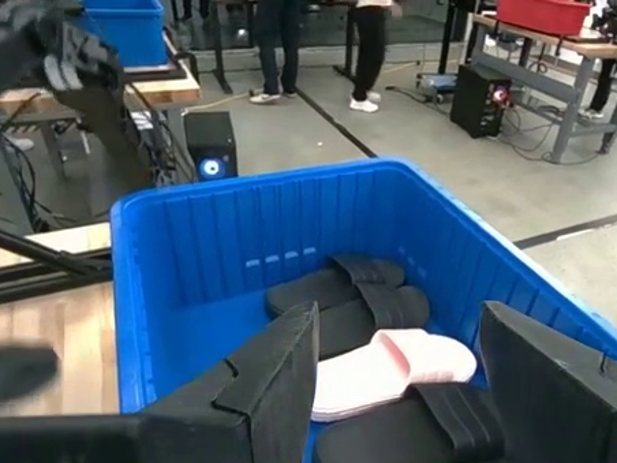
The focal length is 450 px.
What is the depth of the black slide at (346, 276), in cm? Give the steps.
Physical size ≈ 22.7 cm
Edges: (266, 301), (394, 262)
Size in pixels = sqrt((394 - 266)^2 + (301 - 262)^2) = 134 px
Depth = focal length * physical size / size in pixels = 450 * 22.7 / 134 = 76.2 cm
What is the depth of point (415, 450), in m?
0.495
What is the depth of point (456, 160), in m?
3.341
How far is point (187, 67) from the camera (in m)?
1.848
